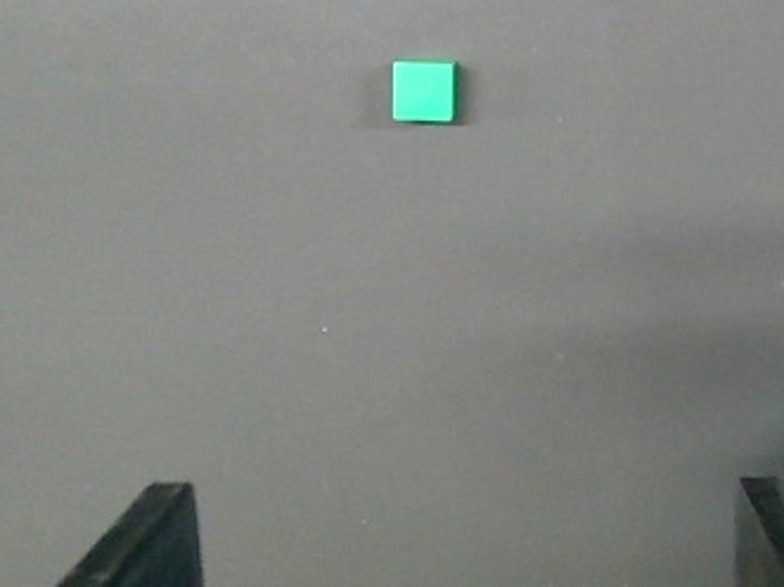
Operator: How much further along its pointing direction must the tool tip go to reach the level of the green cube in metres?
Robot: 0.406m
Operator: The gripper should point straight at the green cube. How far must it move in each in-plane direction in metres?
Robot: left 0.055m / up 0.087m
